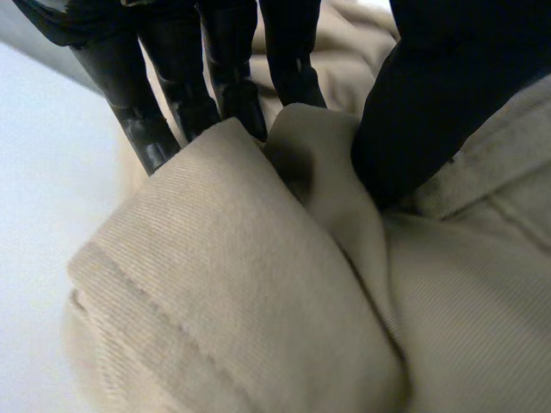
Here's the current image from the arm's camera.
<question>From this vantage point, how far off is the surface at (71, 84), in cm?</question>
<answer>About 46 centimetres.</answer>
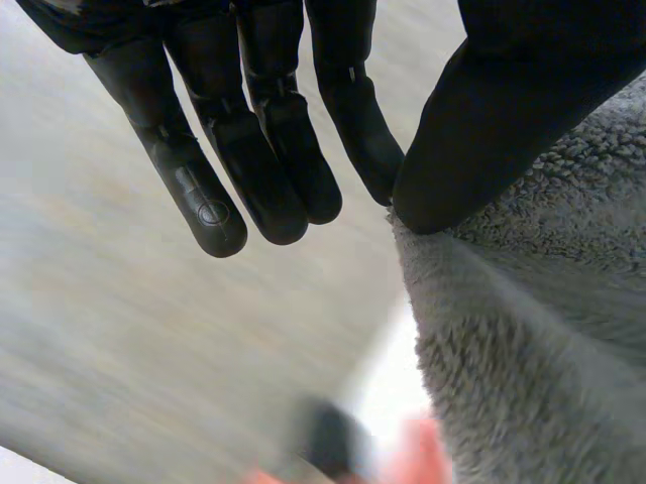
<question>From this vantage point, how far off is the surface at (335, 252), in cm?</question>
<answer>About 54 centimetres.</answer>
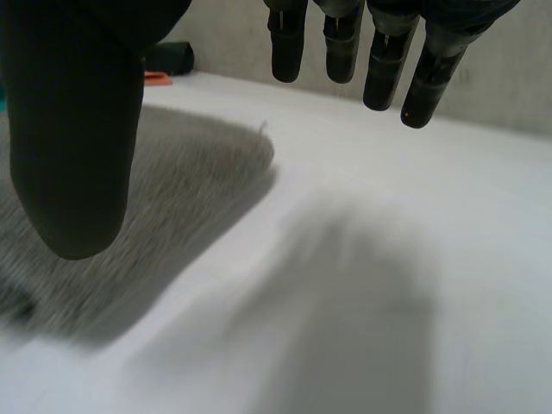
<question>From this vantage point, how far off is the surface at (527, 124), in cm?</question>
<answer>About 54 centimetres.</answer>
